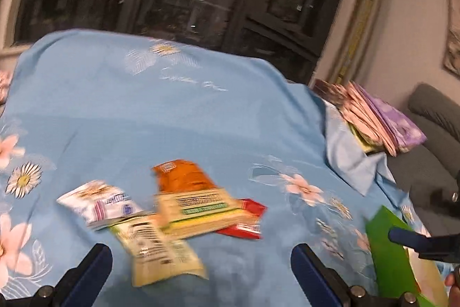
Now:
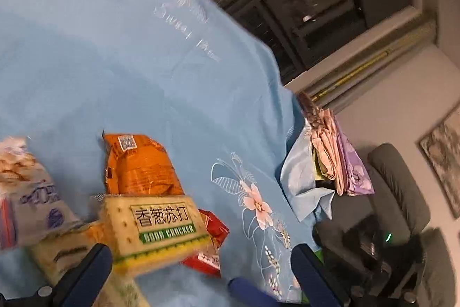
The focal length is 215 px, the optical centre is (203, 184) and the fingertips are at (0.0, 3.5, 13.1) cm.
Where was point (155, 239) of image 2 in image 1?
[193, 212]
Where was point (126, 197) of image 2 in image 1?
[170, 193]
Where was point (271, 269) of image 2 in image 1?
[324, 235]
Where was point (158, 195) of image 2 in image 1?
[194, 190]
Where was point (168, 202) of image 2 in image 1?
[203, 192]
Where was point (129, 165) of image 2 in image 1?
[171, 178]
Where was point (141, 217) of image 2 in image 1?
[181, 201]
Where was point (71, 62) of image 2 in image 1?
[115, 134]
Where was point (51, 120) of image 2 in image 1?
[117, 169]
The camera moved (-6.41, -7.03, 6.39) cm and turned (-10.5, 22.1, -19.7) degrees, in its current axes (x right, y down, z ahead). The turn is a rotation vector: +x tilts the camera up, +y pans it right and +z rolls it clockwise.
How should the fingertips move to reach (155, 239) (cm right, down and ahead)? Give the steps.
Same point in image 1: (193, 212)
Lens distortion: small
Without the rotation = (193, 212) rotated by (10.5, -22.1, 19.7) degrees = (103, 153)
Shift in y = 153 − 239 = -86 px
Pixels from centre = 153 − 184 = -31 px
Depth = (focal length × move down − pixels from centre × move ahead) / shift = (215 × (-7.03) − (-31) × 6.39) / (-86) = (-1511.45 − (-198.09)) / (-86) = -1313.36 / (-86) = 15.3 cm
Right of the camera ≈ -3.6 cm
Down from the camera ≈ 4.0 cm
From the fingertips = (right, down, depth) − fingertips = (-3.6, 4.0, 15.3) − (0.0, 3.5, 13.1) = (-3.6, 0.5, 2.2) cm
Between the fingers? no
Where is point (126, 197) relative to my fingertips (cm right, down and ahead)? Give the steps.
Same point in image 1: (170, 193)
Lens distortion: small
Without the rotation = (170, 193) rotated by (10.5, -22.1, 19.7) degrees = (81, 122)
Shift in y = 122 − 197 = -75 px
Pixels from centre = 122 − 184 = -62 px
Depth = (focal length × move down − pixels from centre × move ahead) / shift = (215 × (-7.03) − (-62) × 6.39) / (-75) = (-1511.45 − (-396.18)) / (-75) = -1115.27 / (-75) = 14.9 cm
Right of the camera ≈ -5.6 cm
Down from the camera ≈ 0.9 cm
From the fingertips = (right, down, depth) − fingertips = (-5.6, 0.9, 14.9) − (0.0, 3.5, 13.1) = (-5.6, -2.6, 1.8) cm
Between the fingers? no
